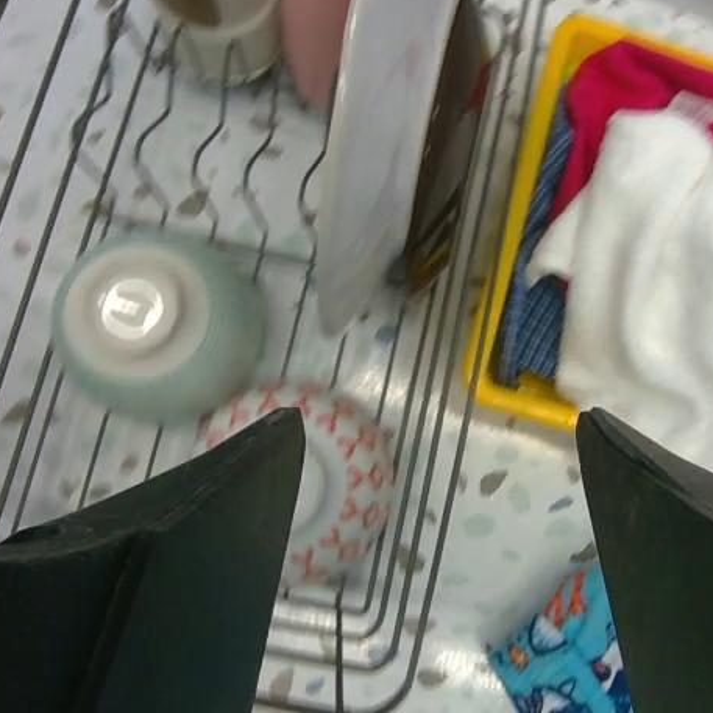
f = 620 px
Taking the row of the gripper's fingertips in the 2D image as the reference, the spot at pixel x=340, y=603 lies below it.
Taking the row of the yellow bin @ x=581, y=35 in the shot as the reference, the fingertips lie below it.
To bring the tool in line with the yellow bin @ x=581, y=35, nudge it right.
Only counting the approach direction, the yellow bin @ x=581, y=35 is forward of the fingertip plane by 30.3cm.
